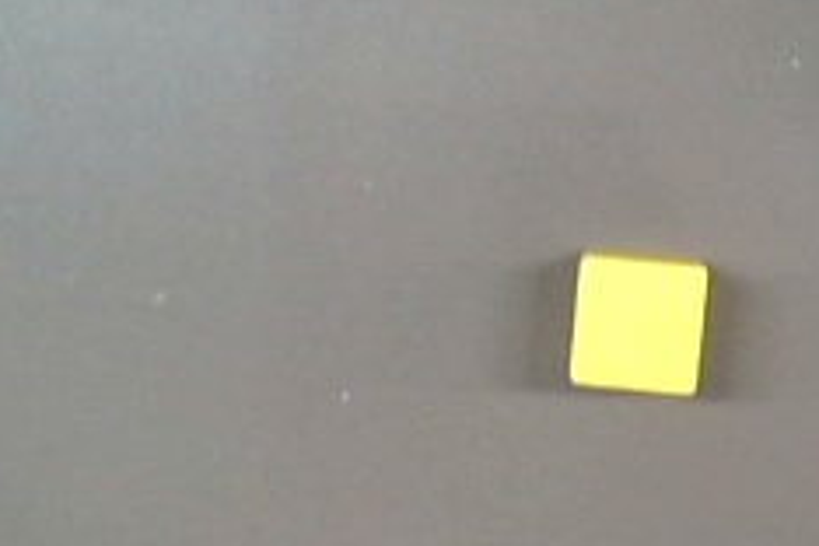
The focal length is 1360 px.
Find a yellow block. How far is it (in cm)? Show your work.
Position in the image: (638, 306)
Edge pixels: (633, 389), (645, 256)
Span in pixels = √((645 - 633)² + (389 - 256)²) = 134 px
True span ≈ 5.1 cm
Depth = focal length × true span / span in pixels = 1360 × 5.1 / 134 = 51.8 cm
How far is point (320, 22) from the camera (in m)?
0.558
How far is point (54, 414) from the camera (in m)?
0.590
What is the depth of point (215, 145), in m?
0.568
